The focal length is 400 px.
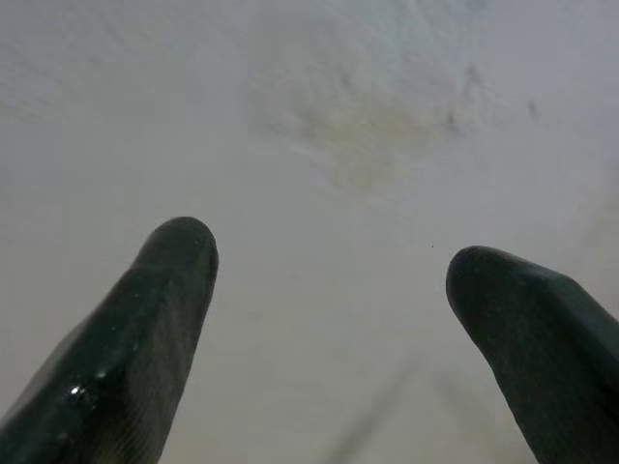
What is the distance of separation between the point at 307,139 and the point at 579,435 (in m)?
0.153

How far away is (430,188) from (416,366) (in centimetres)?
17.0

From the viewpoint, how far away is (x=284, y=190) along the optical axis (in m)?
0.201

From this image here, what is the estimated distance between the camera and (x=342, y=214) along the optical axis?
22.0 centimetres

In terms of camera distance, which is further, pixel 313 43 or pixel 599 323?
pixel 313 43

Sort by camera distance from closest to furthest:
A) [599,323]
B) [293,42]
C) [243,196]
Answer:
1. [599,323]
2. [293,42]
3. [243,196]

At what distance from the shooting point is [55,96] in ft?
0.486

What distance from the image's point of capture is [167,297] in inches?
2.70

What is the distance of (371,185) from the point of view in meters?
0.214

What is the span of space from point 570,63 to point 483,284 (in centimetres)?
18.0

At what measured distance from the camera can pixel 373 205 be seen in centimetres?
22.2

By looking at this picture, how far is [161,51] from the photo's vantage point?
150 millimetres

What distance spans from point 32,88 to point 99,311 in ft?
0.405

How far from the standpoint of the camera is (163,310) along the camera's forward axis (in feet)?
0.219

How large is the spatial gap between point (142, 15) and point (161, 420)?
13.6 cm

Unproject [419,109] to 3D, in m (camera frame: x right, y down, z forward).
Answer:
(0.054, -0.059, 0.197)

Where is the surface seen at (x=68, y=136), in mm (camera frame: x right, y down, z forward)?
(-95, -36, 156)

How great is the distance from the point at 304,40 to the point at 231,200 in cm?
7.9

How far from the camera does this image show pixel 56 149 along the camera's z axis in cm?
15.8

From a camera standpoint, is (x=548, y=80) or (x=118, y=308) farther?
(x=548, y=80)

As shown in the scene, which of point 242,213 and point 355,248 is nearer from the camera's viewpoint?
point 242,213

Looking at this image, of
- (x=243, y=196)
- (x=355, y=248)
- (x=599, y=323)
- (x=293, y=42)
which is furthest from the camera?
(x=355, y=248)

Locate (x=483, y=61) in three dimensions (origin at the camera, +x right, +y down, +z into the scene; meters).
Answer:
(0.083, -0.081, 0.191)
